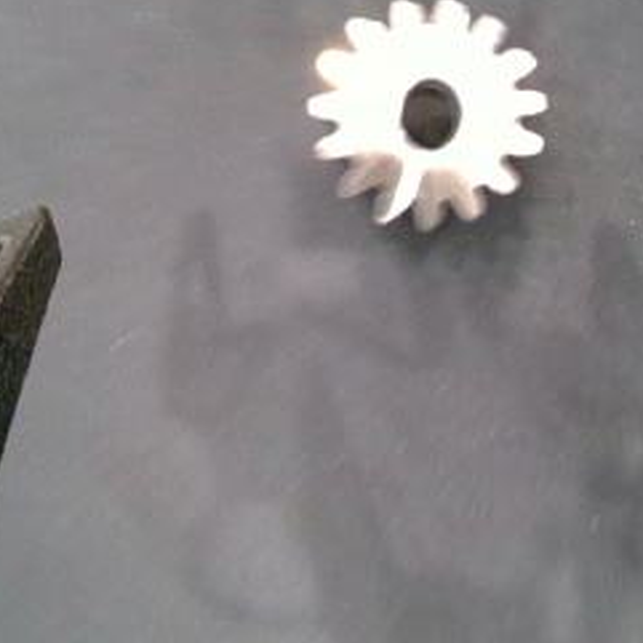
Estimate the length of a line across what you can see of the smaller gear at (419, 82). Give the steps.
Actual size ≈ 4.8 cm
Opposite edges: (399, 0), (452, 210)
Size in pixels = √((452 - 399)² + (210 - 0)²) = 217 px
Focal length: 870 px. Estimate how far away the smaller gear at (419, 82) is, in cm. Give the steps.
Distance from the camera = focal length · actual size / size in pixels = 870 · 4.8 / 217 = 19.2 cm
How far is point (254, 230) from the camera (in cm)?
23.1
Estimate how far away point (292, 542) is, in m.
0.243
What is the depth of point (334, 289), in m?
0.232
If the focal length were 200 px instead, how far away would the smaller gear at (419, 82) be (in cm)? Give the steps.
Distance from the camera = focal length · actual size / size in pixels = 200 · 4.8 / 217 = 4.4 cm
